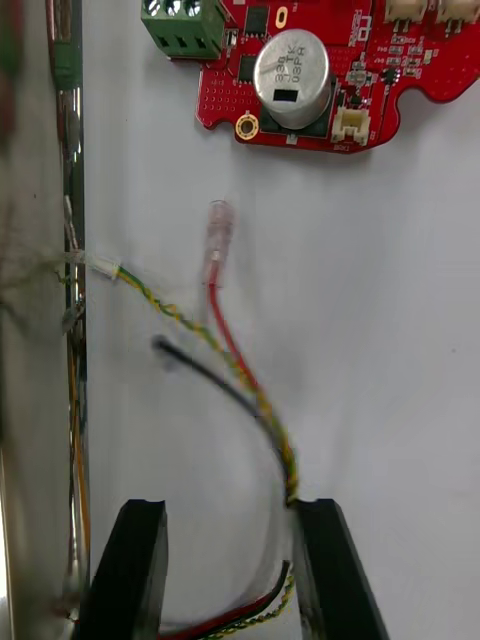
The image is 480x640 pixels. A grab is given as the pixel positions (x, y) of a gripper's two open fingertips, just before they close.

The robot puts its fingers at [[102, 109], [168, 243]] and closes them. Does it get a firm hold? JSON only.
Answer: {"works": false, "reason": "misses"}

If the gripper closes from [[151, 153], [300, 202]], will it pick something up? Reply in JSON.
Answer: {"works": false, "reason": "misses"}

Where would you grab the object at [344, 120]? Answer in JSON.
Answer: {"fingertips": [[294, 180], [344, 0]]}

